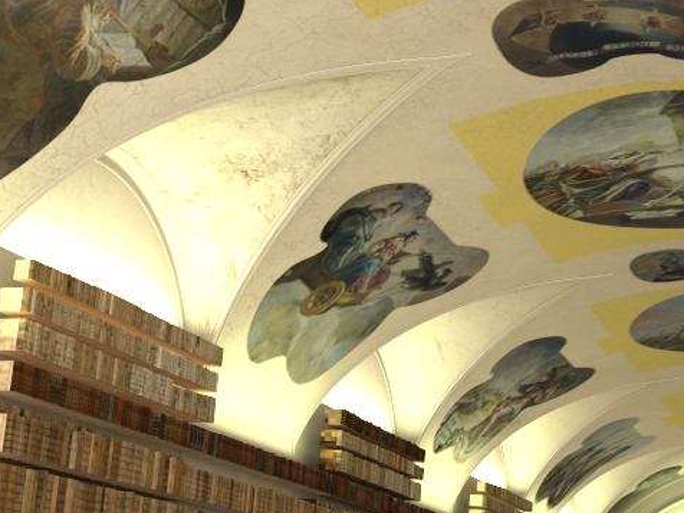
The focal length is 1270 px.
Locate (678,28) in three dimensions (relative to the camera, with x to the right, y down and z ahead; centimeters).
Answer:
(316, -213, 1237)

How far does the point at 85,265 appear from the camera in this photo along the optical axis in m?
13.7

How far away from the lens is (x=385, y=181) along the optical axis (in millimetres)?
15123

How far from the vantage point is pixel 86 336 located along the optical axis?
496 inches

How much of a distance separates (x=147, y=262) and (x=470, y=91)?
425cm

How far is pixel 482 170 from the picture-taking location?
15533 mm

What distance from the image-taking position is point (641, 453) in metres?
33.1

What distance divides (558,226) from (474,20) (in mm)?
5863

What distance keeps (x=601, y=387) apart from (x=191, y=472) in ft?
44.9

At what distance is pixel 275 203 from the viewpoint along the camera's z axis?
14741mm

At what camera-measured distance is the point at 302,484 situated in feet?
56.8

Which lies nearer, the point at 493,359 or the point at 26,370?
the point at 26,370

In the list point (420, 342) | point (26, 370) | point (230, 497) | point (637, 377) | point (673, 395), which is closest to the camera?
point (26, 370)

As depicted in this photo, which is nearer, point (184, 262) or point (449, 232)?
point (184, 262)

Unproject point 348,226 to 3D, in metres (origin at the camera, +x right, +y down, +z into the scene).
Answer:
(0.08, -0.36, 15.71)

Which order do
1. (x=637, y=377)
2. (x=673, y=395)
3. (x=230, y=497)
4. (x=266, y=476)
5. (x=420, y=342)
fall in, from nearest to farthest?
(x=230, y=497) → (x=266, y=476) → (x=420, y=342) → (x=637, y=377) → (x=673, y=395)

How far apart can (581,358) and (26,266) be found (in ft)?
47.0

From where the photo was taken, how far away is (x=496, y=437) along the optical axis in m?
25.5

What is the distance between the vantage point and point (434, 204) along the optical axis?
16.1m

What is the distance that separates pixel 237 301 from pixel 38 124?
4.68 metres

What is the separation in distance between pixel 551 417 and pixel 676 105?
1528 cm

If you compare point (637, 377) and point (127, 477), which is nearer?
point (127, 477)

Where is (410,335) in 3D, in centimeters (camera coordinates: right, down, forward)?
(115, 134, 2157)
